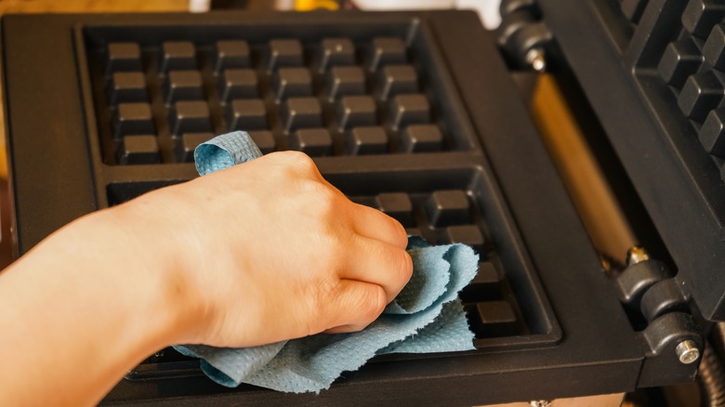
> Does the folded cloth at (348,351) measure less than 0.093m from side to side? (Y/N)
N.
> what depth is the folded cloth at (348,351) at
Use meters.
About 0.747m.
